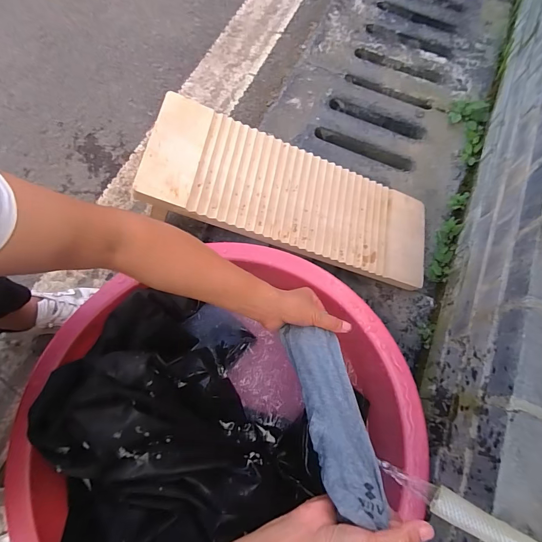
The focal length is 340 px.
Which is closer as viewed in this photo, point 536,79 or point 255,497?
point 255,497

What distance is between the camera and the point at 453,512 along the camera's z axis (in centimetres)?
31.9

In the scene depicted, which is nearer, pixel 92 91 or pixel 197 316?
pixel 197 316

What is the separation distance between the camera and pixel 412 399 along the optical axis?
0.468 meters

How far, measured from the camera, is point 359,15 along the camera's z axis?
0.969 m

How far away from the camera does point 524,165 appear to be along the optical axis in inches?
21.58

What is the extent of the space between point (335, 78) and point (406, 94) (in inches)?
7.35

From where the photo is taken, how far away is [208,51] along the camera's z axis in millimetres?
894

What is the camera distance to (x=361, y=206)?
2.200ft

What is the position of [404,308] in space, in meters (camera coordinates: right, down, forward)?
(0.264, 0.074, 0.675)

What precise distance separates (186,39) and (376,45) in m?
0.514

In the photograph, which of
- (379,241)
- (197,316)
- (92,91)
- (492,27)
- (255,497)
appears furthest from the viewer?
(492,27)

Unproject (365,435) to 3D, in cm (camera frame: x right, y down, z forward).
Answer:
(10.6, 18.5, 38.5)

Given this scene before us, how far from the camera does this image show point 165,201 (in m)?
0.517

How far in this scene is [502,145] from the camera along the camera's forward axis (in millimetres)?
681

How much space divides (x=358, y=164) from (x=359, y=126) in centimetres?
11.1

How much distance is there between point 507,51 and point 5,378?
1350 millimetres

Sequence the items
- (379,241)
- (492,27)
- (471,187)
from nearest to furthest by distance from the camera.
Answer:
1. (379,241)
2. (471,187)
3. (492,27)

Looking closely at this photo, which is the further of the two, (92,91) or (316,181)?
(92,91)

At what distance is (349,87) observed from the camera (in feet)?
2.873

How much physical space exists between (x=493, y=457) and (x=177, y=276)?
0.390m

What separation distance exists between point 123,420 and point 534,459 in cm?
45.4

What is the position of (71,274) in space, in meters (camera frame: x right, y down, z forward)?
(-0.394, 0.006, 0.674)
